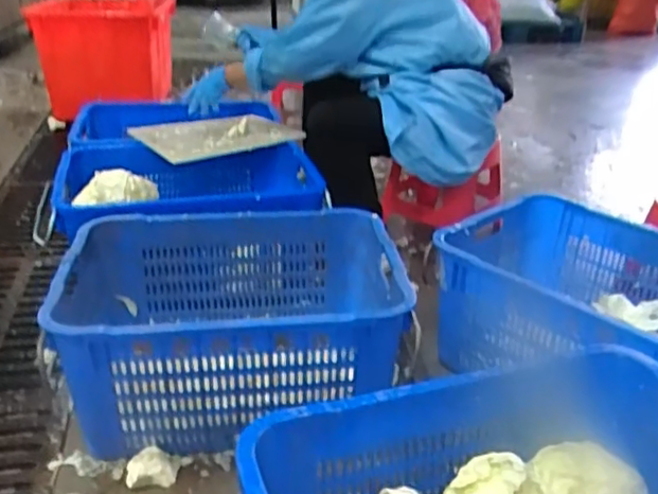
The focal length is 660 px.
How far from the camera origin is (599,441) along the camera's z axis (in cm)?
99.6

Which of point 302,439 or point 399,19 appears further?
point 399,19

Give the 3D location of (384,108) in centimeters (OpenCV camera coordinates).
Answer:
(14.0, -35.2, 168.9)

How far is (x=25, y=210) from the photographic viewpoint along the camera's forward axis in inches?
83.66

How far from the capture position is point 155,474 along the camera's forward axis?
3.710ft

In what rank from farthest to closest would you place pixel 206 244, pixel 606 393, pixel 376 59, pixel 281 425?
pixel 376 59 > pixel 206 244 > pixel 606 393 > pixel 281 425

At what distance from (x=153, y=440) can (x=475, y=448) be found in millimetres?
565

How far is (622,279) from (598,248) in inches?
3.53

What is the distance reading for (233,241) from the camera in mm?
1454

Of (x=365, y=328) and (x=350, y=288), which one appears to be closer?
(x=365, y=328)

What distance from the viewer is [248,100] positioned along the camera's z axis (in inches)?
90.68

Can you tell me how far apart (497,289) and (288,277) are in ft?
1.517

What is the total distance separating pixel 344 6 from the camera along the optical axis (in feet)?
5.563

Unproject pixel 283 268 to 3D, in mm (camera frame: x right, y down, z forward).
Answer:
(-102, 49, 1482)

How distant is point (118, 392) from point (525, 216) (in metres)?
1.034

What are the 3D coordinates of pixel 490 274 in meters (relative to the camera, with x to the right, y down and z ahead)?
(0.316, 0.053, 1.302)

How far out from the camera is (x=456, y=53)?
173.9 cm

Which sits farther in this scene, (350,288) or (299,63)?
(299,63)

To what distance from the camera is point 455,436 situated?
0.917 meters

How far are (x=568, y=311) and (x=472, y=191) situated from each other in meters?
1.028

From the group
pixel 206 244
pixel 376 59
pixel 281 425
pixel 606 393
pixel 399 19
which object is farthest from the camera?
pixel 376 59

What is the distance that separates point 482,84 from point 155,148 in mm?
885

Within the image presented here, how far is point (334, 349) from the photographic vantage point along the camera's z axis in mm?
1084
